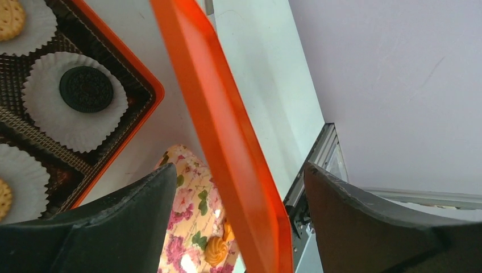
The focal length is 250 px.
Input: Counting pixel rows from the top of the image, which of the golden cookie at (x=5, y=191) or the dark cookie at (x=86, y=87) has the higher row index?
Output: the golden cookie
Input: In a pixel editor, which arrow, right or left, would you hold to drag a marker placed on the golden cookie at (x=5, y=191) over to the dark cookie at (x=86, y=87)?
Output: right
Input: If the golden cookie at (x=5, y=191) were pushed sideways toward the image's nearest edge, would it go right or left?
Output: left
Input: After turning this image 90 degrees to the right, is the dark cookie at (x=86, y=87) in the top or bottom half?
Output: top
